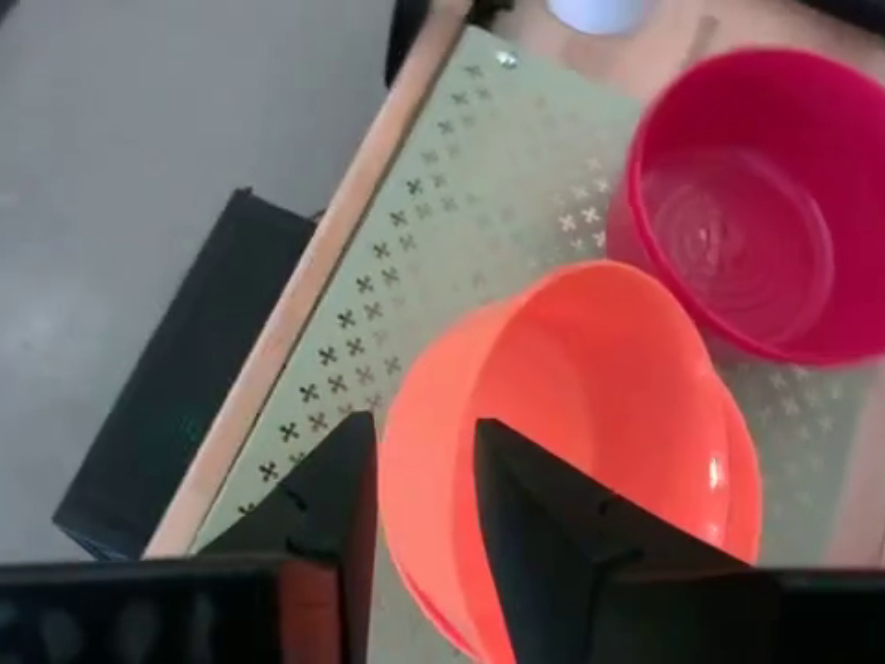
From the end effector fingertips to the orange bowl @ 578,443 it is 123 millimeters.
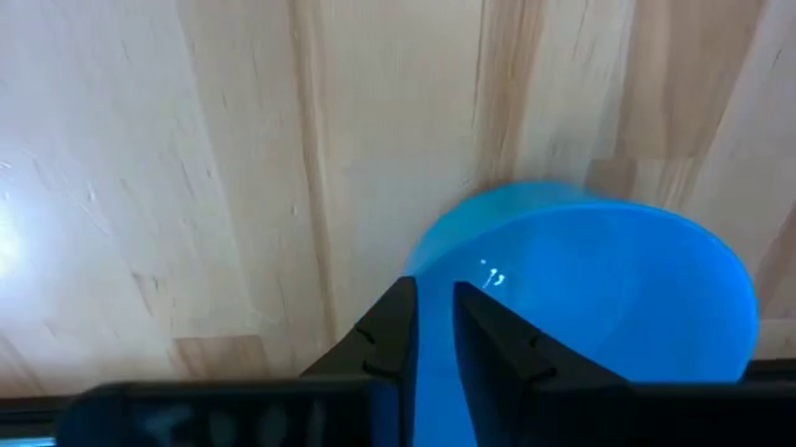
From the end effector fingertips to the blue bowl @ 597,298 it is 76 millimeters.
